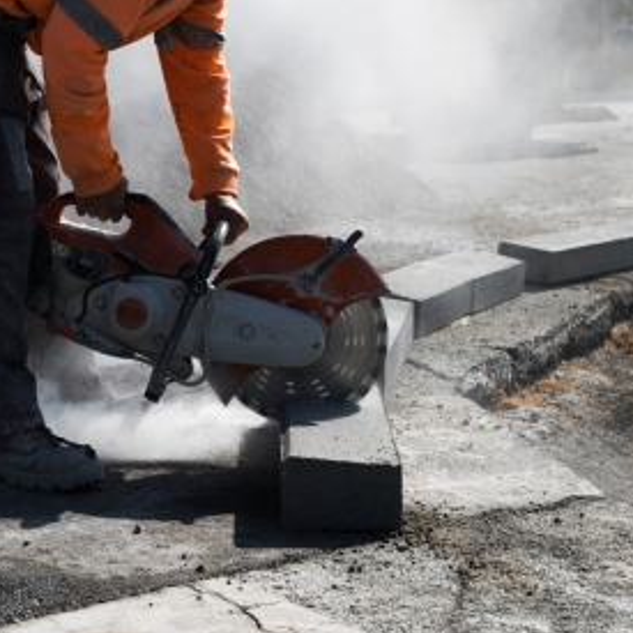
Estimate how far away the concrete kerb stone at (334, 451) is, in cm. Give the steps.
Edges: (374, 386), (374, 533)
Real size ≈ 31.3 cm
Size in the image = 533 - 386 = 147 px
Focal length ≈ 1540 px
Depth = focal length × real size / size in the image = 1540 × 31.3 / 147 = 327.9 cm
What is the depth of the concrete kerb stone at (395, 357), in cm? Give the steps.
Edges: (386, 298), (386, 404)
Real size ≈ 32.5 cm
Size in the image = 404 - 298 = 106 px
Depth = focal length × real size / size in the image = 1540 × 32.5 / 106 = 472.2 cm
